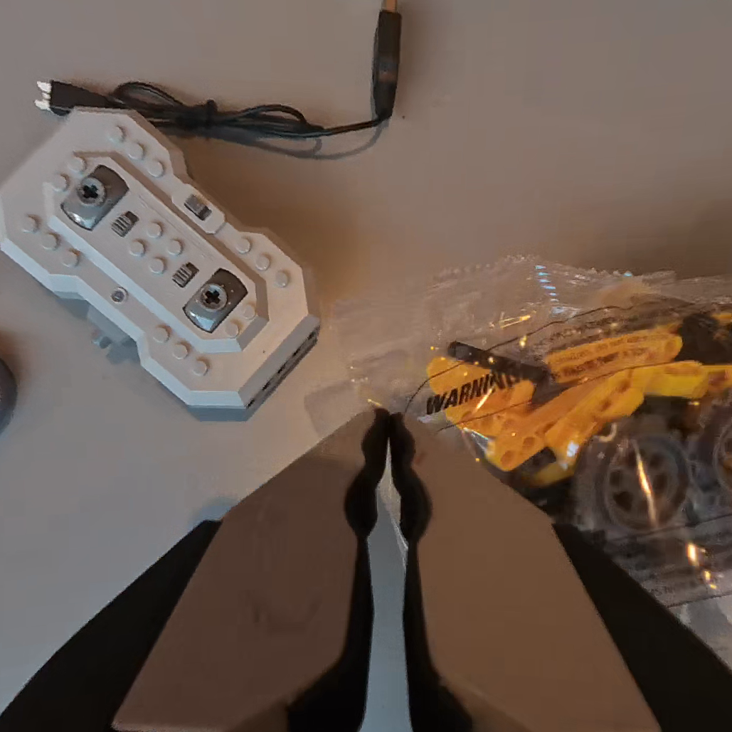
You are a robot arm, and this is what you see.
How far is point (511,537) away from point (45,214) (cm)? Roughly is fine. Say it as you would aloud.

eighteen centimetres

Is point (496,64) less than 16 centimetres out from the lens? Yes or no?

no

Find the distance between point (191,331) and point (504,706). (Unit: cm) Roughly is fine. Say it as you would aloud.

sixteen centimetres

Quick check: how far is point (40,560) from point (240,49) (cm)? Roughly is fine. Say it as you would aloud.

twenty-one centimetres

In this picture, how far from the camera is point (40,560) (cm)? Roughly is fine. Say it as you would aloud.

twenty-one centimetres

camera to point (45,214) distance pls
(Unit: cm) Roughly is fine. Say it as you would aloud.

twenty centimetres

